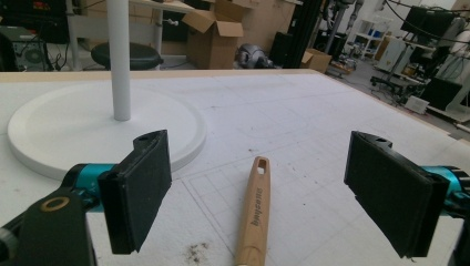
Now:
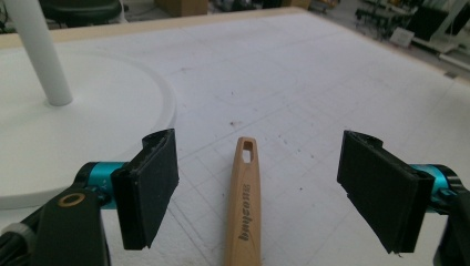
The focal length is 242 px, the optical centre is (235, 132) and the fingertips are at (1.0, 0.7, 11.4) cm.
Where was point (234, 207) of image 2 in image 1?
[248, 204]
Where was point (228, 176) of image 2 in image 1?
[245, 186]
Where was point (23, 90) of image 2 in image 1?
[96, 108]
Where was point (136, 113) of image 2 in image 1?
[176, 133]
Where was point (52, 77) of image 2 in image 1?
[122, 99]
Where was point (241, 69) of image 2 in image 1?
[260, 111]
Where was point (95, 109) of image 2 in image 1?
[146, 126]
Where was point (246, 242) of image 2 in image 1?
[256, 227]
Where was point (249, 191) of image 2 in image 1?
[261, 193]
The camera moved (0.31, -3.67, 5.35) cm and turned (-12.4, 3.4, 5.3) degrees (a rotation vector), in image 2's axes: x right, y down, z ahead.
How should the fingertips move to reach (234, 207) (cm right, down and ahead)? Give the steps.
In image 1: (248, 204)
Lens distortion: small
Corrected for the turn = (248, 204) rotated by (12.4, -3.4, -5.3) degrees = (237, 149)
Shift in y = 149 - 207 = -58 px
Pixels from centre = 149 - 132 = 17 px
Depth = (focal length · move down - pixels from centre · move ahead) / shift = (242 · (-3.67) - 17 · 5.35) / (-58) = (-888.14 - 90.95) / (-58) = -979.09 / (-58) = 16.9 cm
Right of the camera = (x - centre x) · depth / focal length = (234 - 235) · 16.9 / 242 = -0.1 cm
Down from the camera = (y - centre y) · depth / focal length = (207 - 132) · 16.9 / 242 = 5.2 cm
Offset = (right, down, depth) - fingertips = (-0.1, 5.2, 16.9) - (1.0, 0.7, 11.4) = (-1.1, 4.5, 5.5) cm
If I closed now, would that point be between the fingertips? no
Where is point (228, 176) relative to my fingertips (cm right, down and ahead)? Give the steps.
In image 1: (245, 186)
Lens distortion: small
Corrected for the turn = (245, 186) rotated by (12.4, -3.4, -5.3) degrees = (233, 132)
Shift in y = 132 - 176 = -44 px
Pixels from centre = 132 - 132 = 0 px
Depth = (focal length · move down - pixels from centre · move ahead) / shift = (242 · (-3.67) - 0 · 5.35) / (-44) = (-888.14 - 0) / (-44) = -888.14 / (-44) = 20.2 cm
Right of the camera = (x - centre x) · depth / focal length = (228 - 235) · 20.2 / 242 = -0.6 cm
Down from the camera = (y - centre y) · depth / focal length = (176 - 132) · 20.2 / 242 = 3.7 cm
Offset = (right, down, depth) - fingertips = (-0.6, 3.7, 20.2) - (1.0, 0.7, 11.4) = (-1.6, 3.0, 8.8) cm
If I closed now, would that point be between the fingertips? no
